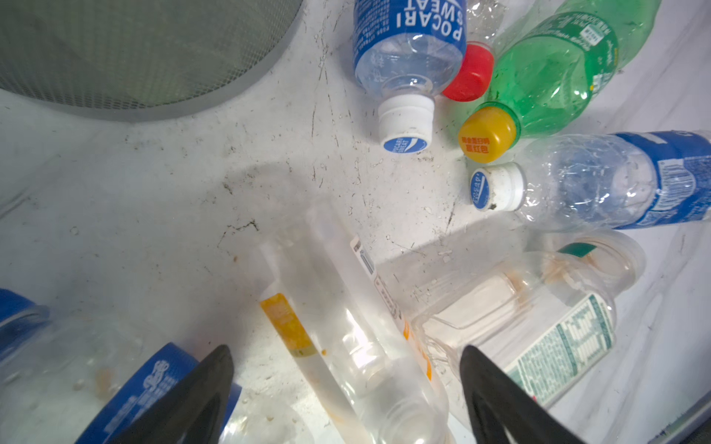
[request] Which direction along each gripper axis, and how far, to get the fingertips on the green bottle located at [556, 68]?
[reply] Right: 12.2 centimeters / up: 9.6 centimeters / forward: 10.7 centimeters
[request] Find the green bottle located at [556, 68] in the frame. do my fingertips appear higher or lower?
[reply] Lower
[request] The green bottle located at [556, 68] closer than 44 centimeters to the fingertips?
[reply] Yep
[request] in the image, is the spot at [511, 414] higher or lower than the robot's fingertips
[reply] Lower
